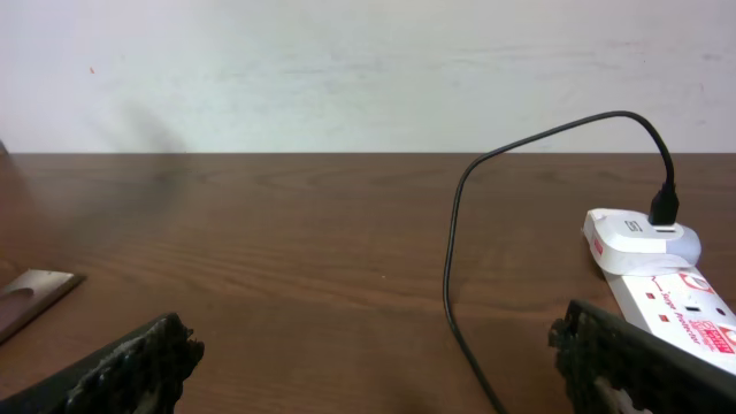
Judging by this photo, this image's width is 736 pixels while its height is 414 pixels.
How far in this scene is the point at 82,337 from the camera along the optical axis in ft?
1.10

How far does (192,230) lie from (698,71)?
2.248 feet

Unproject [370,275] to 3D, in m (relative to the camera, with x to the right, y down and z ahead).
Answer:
(0.006, 0.069, 0.365)

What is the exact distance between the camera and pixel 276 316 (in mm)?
332

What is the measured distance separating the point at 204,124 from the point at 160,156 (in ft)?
0.41

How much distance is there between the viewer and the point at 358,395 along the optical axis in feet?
0.85

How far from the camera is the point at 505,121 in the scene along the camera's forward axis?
568 mm

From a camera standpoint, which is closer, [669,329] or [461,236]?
[669,329]

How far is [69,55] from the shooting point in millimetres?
665

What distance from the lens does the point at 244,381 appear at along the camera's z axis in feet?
0.92

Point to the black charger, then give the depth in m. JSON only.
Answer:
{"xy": [447, 276], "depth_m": 0.344}

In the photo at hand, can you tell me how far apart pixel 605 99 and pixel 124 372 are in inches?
24.48

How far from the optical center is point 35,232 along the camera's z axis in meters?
0.52

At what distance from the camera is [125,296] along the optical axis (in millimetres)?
379

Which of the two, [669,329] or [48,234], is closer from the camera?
[669,329]

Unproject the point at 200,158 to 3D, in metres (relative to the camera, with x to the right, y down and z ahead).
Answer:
(-0.306, -0.088, 0.695)

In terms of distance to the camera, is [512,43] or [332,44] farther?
[332,44]

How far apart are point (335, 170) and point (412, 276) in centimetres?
27.1
